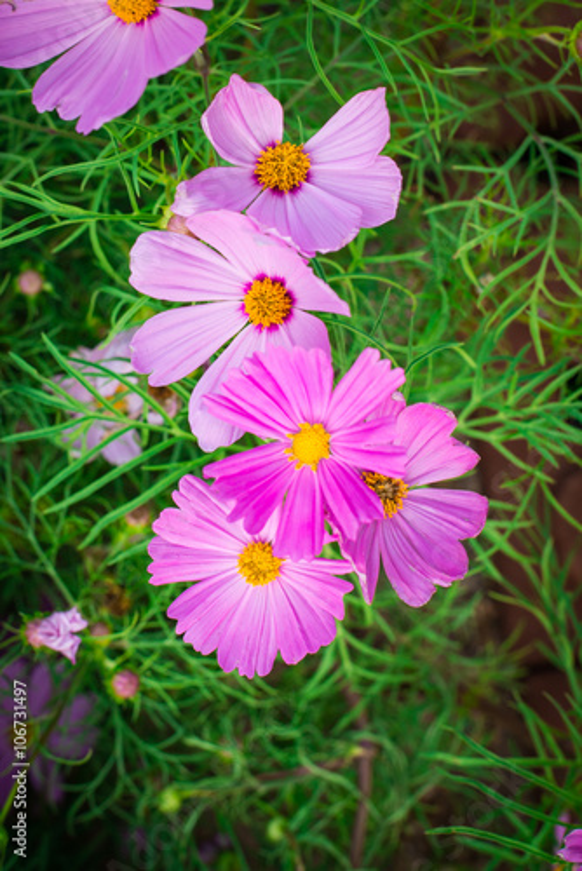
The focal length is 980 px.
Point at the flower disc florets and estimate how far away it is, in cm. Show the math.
Pixel: (283, 168)
Edges: (257, 176), (309, 159)
Apparent size = √((309 − 257)² + (176 − 159)²) = 55 px
Physical size ≈ 1.6 cm
Distance = focal length × physical size ÷ apparent size = 980 × 1.6 ÷ 55 = 28.5 cm
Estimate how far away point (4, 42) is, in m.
0.292
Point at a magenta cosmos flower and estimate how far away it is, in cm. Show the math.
Pixel: (230, 309)
Edges: (157, 385), (276, 236)
Apparent size = √((276 − 157)² + (385 − 236)²) = 191 px
Physical size ≈ 5.6 cm
Distance = focal length × physical size ÷ apparent size = 980 × 5.6 ÷ 191 = 28.7 cm
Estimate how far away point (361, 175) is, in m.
0.288
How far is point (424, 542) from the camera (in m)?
0.294
